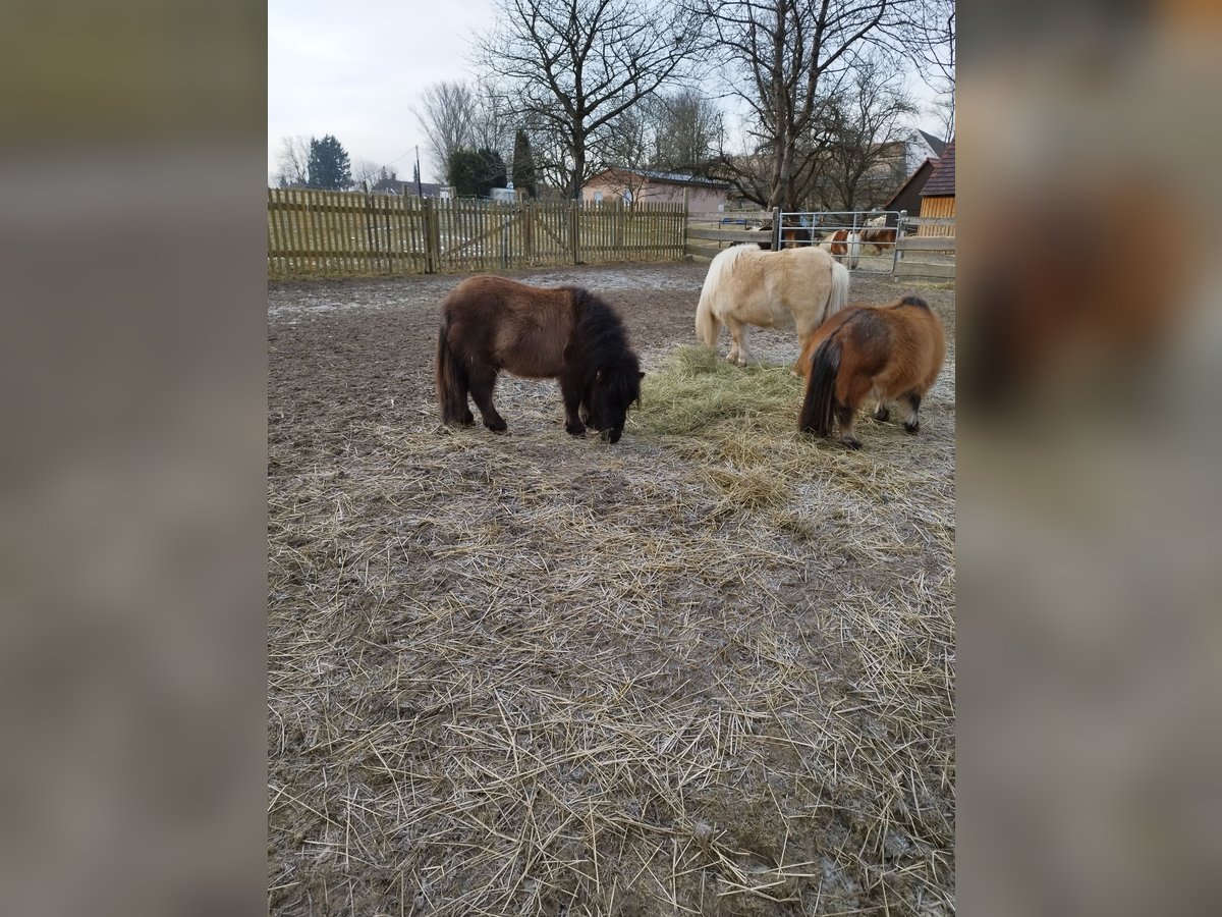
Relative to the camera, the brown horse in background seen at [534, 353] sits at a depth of four hundred sixty centimetres.
